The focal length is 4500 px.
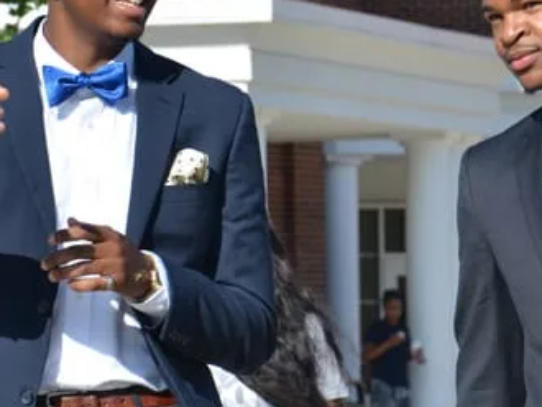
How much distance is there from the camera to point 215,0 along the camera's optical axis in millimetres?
37771

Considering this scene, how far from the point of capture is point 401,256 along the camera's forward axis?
5796 centimetres

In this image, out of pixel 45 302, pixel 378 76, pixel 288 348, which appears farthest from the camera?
pixel 378 76

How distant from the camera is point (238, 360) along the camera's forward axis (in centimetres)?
875

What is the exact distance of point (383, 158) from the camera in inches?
2275

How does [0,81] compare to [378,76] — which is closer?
[0,81]

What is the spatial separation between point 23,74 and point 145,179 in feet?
1.21

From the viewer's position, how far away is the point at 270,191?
4851 cm

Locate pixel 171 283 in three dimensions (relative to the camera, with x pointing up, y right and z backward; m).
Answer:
(-0.15, -0.18, -8.35)

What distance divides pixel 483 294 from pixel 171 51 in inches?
1170

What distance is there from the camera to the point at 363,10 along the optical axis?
59.5 meters

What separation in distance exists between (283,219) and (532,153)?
135ft

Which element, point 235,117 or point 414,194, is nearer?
point 235,117

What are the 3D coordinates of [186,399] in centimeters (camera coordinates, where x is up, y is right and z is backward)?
(-37, -16, -860)

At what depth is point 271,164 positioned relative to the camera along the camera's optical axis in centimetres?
4983

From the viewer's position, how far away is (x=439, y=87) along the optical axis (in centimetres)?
4481

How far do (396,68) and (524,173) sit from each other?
34465 millimetres

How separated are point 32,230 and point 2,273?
102mm

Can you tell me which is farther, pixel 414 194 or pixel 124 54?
pixel 414 194

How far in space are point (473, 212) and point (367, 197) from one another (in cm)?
4967

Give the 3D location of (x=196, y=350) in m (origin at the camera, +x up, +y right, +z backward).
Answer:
(-0.28, -0.14, -8.54)

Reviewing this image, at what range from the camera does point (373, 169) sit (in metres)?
58.6

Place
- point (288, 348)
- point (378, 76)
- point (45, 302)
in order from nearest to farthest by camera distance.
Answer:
point (45, 302) < point (288, 348) < point (378, 76)
